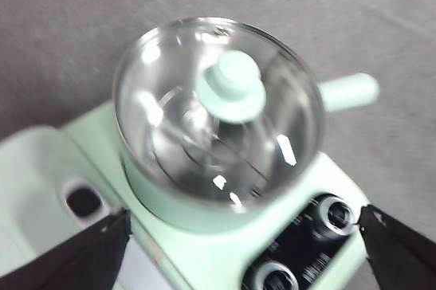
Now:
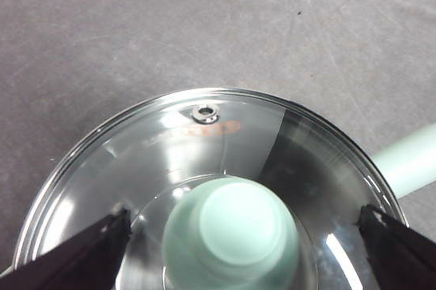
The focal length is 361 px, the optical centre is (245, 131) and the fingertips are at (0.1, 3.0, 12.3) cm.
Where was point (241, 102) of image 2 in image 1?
[241, 32]
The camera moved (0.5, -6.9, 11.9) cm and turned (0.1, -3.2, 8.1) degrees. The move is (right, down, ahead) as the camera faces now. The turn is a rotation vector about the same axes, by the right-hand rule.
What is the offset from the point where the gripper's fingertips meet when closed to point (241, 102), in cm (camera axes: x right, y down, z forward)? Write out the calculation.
Same point in image 1: (241, 32)
Lens distortion: small
With the camera's turn undone = (241, 32) rotated by (-0.1, 3.2, -8.1) degrees = (247, 33)
Disparity in y = 33 - 102 = -69 px
Pixels from centre = 33 - 131 = -98 px
Depth = (focal length * move down - pixels from centre * move ahead) / disparity = (361 * (-6.9) - (-98) * 11.9) / (-69) = (-2490.9 - (-1166.2)) / (-69) = -1324.7 / (-69) = 19.2 cm
Right of the camera = (x - centre x) * depth / focal length = (241 - 245) * 19.2 / 361 = -0.2 cm
Down from the camera = (y - centre y) * depth / focal length = (102 - 131) * 19.2 / 361 = -1.5 cm
Offset = (right, down, depth) - fingertips = (-0.2, -1.5, 19.2) - (0.1, 3.0, 12.3) = (-0.3, -4.5, 6.9) cm
Between the fingers? no
